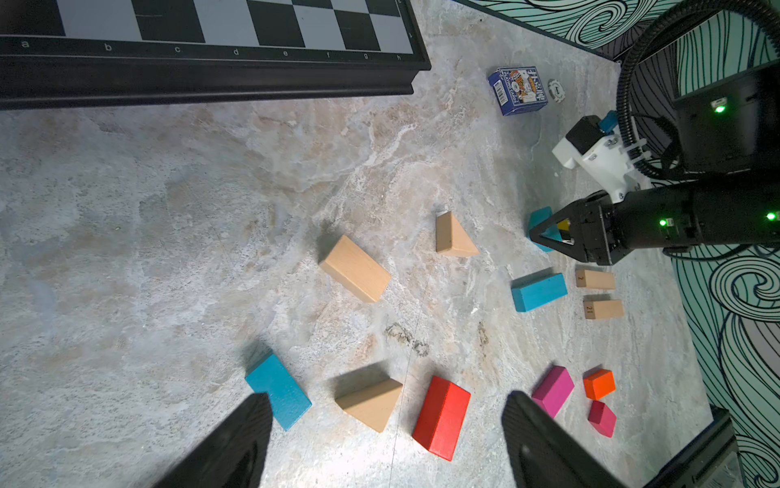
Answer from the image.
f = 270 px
- Width of the red block at (440,422) please. Reply in plain English.
- The true width of the red block at (440,422) is 3.8 cm.
- please estimate depth for the red block at (440,422)
Reply in plain English.
- Seen from the camera, the red block at (440,422) lies at a depth of 25.2 cm.
